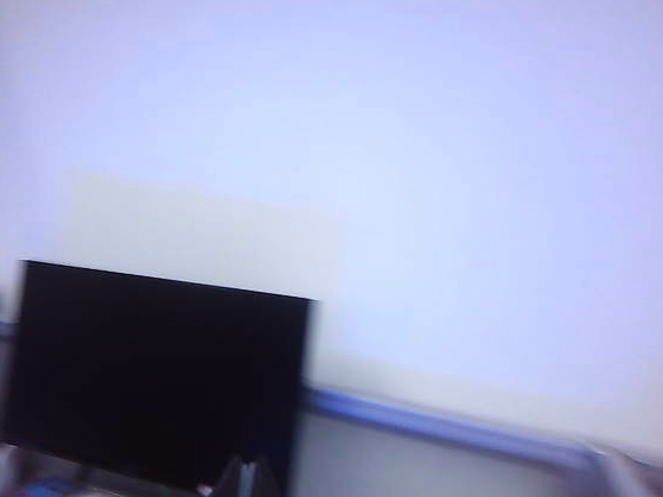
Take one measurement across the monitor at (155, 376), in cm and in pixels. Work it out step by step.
True size ≈ 31.1 cm
Opposite edges: (141, 479), (169, 280)
Size in pixels = √((169 - 141)² + (479 - 280)²) = 201 px
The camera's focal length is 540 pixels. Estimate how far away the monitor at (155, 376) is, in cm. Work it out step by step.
Distance = focal length × true size / size in pixels = 540 × 31.1 / 201 = 83.6 cm
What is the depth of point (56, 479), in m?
0.957
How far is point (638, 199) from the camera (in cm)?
73.1
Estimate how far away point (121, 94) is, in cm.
93.9
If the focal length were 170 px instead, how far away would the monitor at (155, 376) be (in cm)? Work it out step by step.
Distance = focal length × true size / size in pixels = 170 × 31.1 / 201 = 26.3 cm
